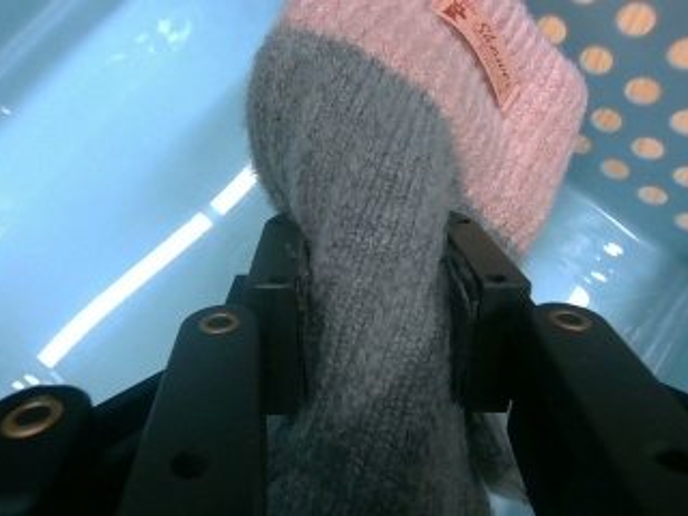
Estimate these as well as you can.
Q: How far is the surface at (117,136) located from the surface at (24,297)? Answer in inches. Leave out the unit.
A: 2.6
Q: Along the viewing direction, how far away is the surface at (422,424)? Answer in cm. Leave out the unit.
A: 8.1
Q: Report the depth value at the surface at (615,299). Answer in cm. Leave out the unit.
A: 17.1
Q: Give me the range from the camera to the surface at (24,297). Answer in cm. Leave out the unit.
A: 16.0
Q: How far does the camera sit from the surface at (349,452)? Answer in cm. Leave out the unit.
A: 8.0
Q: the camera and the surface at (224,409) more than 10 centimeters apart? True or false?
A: False
